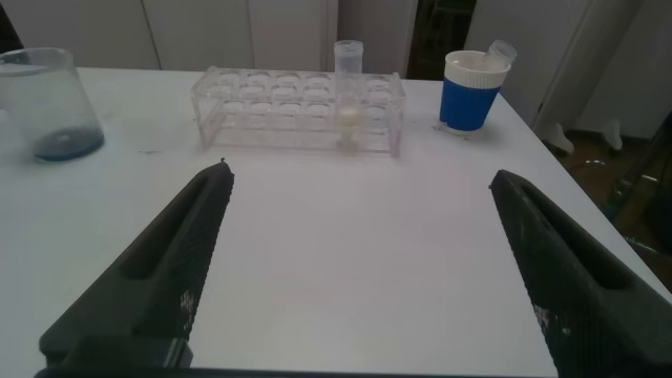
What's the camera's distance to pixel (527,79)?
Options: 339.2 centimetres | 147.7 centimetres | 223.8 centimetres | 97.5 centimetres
147.7 centimetres
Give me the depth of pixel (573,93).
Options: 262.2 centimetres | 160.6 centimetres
160.6 centimetres
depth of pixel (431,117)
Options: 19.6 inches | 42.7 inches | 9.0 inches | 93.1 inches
19.6 inches
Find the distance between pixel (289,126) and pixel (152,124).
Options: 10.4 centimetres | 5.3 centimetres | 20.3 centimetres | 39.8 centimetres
20.3 centimetres
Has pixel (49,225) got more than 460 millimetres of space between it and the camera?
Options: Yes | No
No
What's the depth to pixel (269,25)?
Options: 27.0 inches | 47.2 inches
47.2 inches
